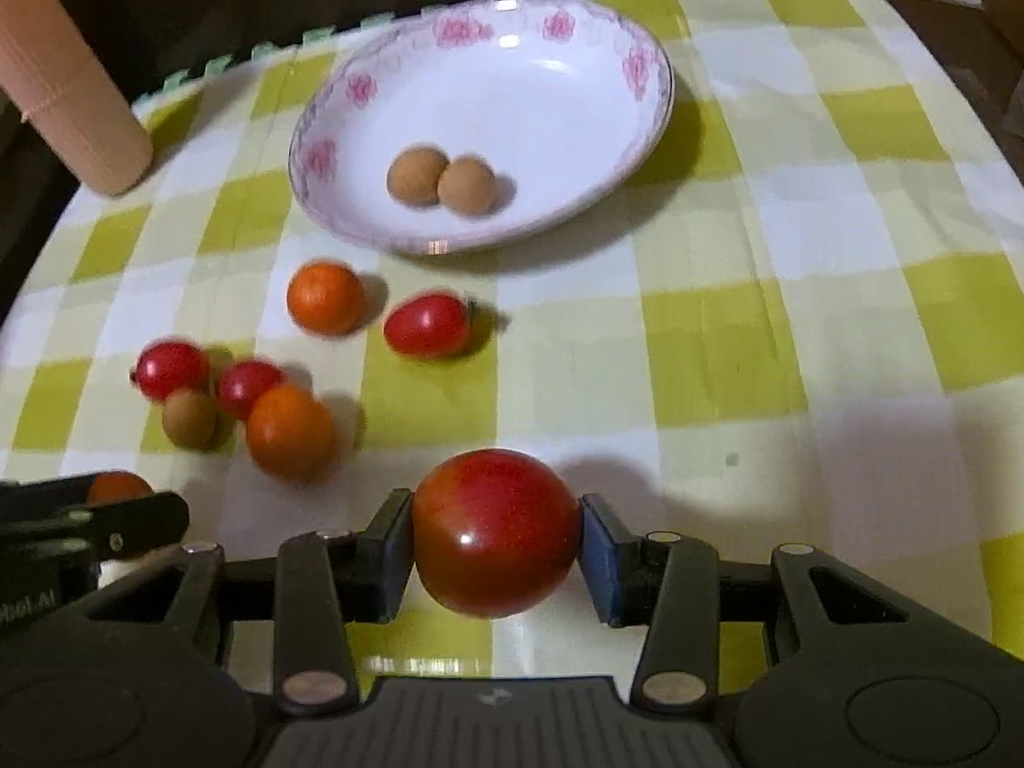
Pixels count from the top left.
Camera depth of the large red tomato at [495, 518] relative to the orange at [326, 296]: closer.
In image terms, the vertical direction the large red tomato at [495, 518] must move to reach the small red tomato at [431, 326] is up.
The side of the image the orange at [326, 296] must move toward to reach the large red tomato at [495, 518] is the right.
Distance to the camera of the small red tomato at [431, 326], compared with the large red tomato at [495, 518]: farther.
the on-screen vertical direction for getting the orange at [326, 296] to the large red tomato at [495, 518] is down
